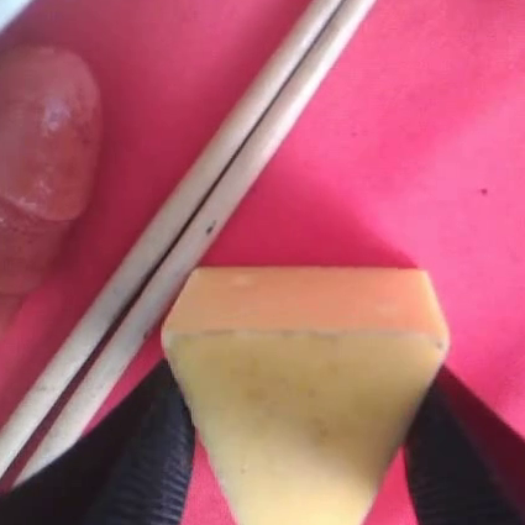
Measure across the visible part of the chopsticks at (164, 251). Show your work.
Real span ≈ 1.4 cm
Endpoints: (141, 235), (191, 270)
Span in the image = √((191 − 141)² + (270 − 235)²) = 61 px
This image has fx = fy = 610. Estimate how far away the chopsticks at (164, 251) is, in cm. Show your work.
Depth = focal length × real span / span in the image = 610 × 1.4 / 61 = 14.0 cm
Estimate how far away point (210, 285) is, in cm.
12.7
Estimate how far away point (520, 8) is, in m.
0.118
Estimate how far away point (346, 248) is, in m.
0.135
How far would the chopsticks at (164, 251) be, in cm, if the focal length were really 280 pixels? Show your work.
Depth = focal length × real span / span in the image = 280 × 1.4 / 61 = 6.4 cm
